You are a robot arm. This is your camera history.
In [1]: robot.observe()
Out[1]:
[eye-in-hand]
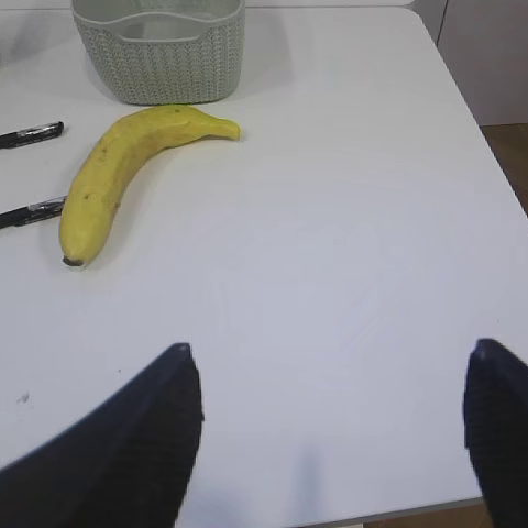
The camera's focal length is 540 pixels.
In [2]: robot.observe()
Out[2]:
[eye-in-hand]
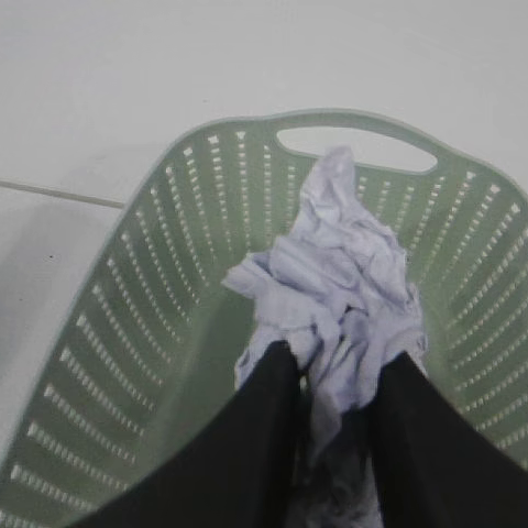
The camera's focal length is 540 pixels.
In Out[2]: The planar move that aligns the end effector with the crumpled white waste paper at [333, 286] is 0.1 cm right and 1.7 cm up.
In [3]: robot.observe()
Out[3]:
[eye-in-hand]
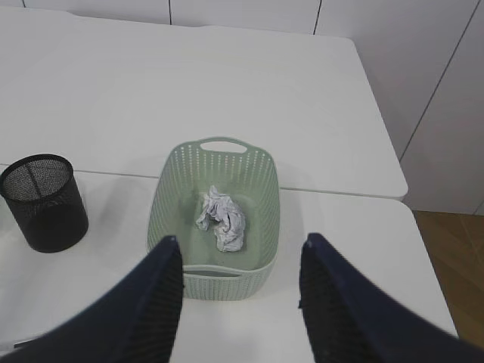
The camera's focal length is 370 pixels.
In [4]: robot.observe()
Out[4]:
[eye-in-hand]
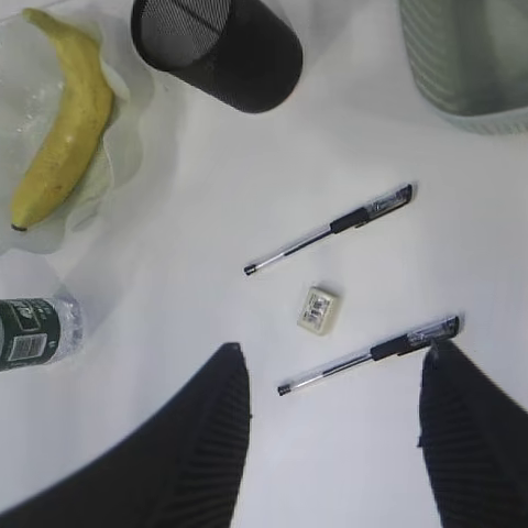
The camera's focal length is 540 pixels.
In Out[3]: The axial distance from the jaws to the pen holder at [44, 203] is 28.6 cm.
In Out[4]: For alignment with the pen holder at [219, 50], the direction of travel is left.
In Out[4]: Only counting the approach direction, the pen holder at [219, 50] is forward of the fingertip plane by 27.0 cm.
